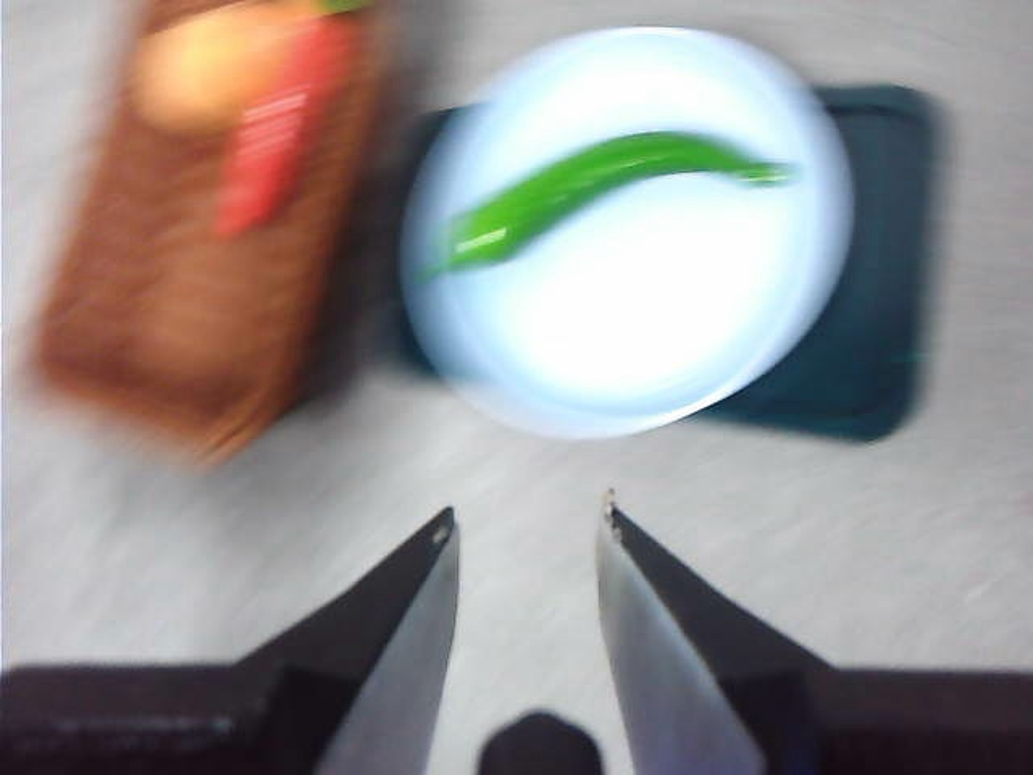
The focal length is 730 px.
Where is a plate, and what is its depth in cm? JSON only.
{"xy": [665, 294], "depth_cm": 34.7}
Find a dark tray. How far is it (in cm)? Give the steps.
Position in the image: (844, 383)
Endpoints: (796, 430), (922, 98)
Size in the image = sqrt((922 - 796)^2 + (430 - 98)^2) = 355 px
Physical size ≈ 15.5 cm
Distance = focal length * physical size / size in the image = 730 * 15.5 / 355 = 31.9 cm
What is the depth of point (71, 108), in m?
0.569
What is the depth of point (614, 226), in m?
0.364
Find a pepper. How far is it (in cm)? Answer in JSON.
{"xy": [486, 234], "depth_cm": 36.0}
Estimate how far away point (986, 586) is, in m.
0.283
